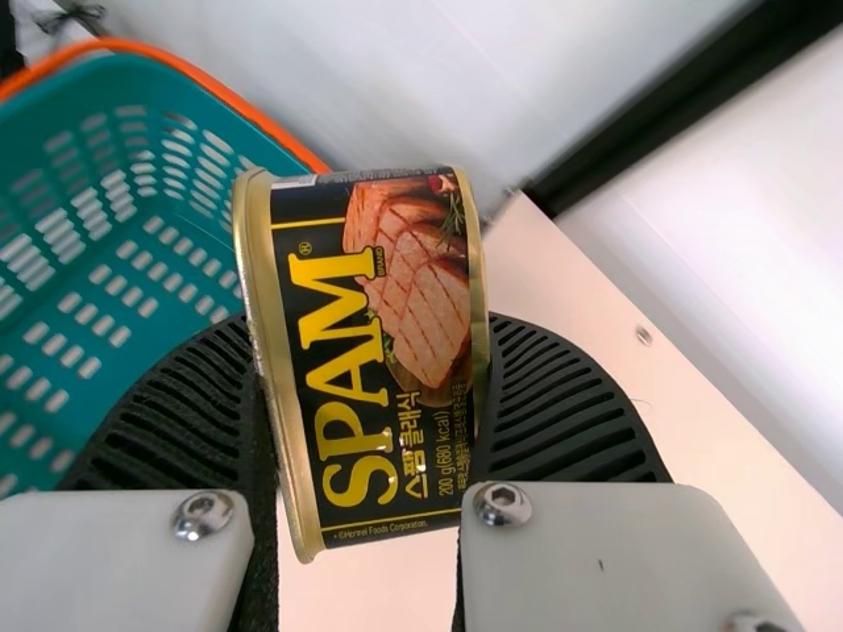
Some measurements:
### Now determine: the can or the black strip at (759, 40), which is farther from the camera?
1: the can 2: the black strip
2: the black strip

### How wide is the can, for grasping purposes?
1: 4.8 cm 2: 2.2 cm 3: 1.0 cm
1: 4.8 cm

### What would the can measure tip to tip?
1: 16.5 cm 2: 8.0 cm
2: 8.0 cm

